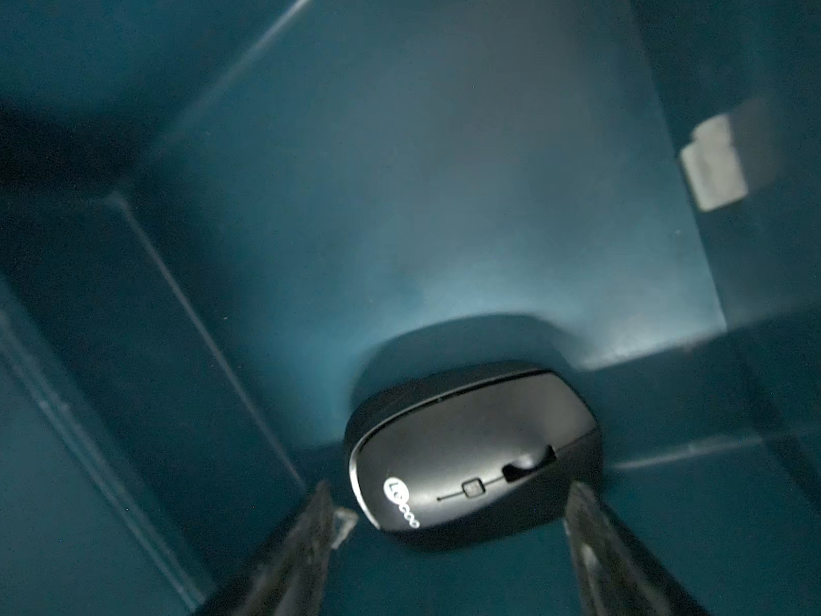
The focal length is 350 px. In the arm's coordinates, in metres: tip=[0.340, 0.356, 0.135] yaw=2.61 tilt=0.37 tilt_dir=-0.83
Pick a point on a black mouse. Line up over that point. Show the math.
Black mouse: pixel (473, 453)
Spot straight below the gripper: (489, 438)
Gap right in the picture ~ -0.005 m
Gap up in the picture ~ -0.005 m
Picture right, in the arm's axes = (cos(yaw), sin(yaw)) = (cos(2.61), sin(2.61)) = (-0.862, 0.507)
Picture up, in the arm's axes = (-sin(yaw), cos(yaw)) = (-0.507, -0.862)
Move = gap right * picture right + gap up * picture up = -0.005 * (-0.862, 0.507) + (-0.005) * (-0.507, -0.862) = (0.007, 0.002) m
New position = tip + move = (0.340, 0.356) + (0.007, 0.002) = (0.347, 0.358) m
Distance to move = sqrt(0.007**2 + 0.002**2) = 0.007 m
Lined up before the move (within 0.02 m)? 0.007 < 0.02, so yes
